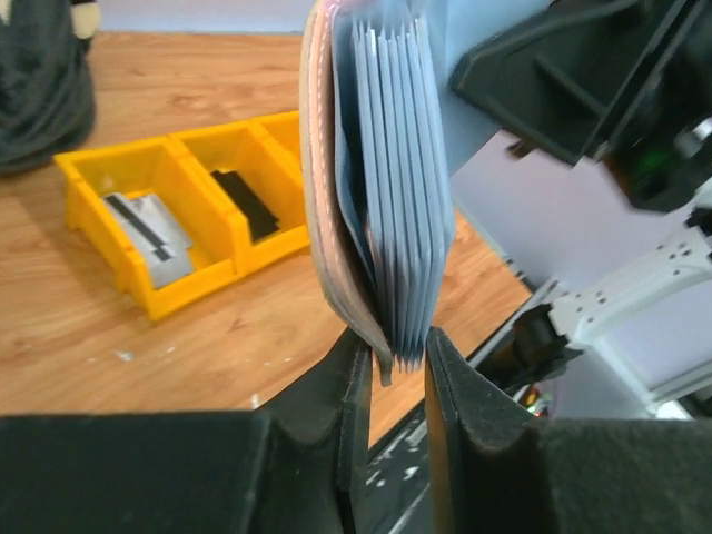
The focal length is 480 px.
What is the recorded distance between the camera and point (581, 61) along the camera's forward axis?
16.9 centimetres

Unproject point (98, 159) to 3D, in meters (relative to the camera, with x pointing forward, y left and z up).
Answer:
(0.524, 0.264, 0.111)

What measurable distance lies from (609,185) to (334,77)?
82.9 cm

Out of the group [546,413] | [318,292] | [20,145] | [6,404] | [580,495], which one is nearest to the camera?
[580,495]

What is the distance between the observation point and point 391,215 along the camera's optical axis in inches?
4.08

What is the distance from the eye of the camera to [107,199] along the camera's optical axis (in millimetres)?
571

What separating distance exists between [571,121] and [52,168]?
1.911ft

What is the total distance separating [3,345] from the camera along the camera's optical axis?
454mm

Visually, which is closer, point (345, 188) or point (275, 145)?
point (345, 188)

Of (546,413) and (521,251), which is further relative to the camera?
(521,251)

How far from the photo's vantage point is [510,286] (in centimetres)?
84.6

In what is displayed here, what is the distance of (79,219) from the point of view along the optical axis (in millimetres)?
530

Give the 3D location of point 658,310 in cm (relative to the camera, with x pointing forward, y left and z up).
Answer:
(79.2, -53.3, -7.7)

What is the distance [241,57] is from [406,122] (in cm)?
86.4

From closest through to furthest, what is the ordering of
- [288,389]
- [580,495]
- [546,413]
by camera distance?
[580,495], [288,389], [546,413]

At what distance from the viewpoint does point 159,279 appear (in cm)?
54.2

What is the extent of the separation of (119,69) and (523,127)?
712mm

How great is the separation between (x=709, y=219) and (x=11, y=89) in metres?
0.675

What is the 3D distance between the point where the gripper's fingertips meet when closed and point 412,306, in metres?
0.038

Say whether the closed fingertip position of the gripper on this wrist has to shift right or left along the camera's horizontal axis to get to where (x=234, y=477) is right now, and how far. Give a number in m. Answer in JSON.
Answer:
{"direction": "left", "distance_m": 0.023}

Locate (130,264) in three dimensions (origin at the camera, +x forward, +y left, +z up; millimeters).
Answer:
(475, 210, 2)

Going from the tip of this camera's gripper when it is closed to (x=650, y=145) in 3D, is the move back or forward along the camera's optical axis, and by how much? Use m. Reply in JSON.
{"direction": "forward", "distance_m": 0.129}

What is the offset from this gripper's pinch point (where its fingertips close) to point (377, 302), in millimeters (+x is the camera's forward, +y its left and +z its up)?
(-32, 10, 12)

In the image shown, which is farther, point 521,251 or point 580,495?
point 521,251

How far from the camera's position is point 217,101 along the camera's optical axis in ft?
2.531

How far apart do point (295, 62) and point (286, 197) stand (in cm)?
42.1

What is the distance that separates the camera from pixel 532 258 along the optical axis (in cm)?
94.0
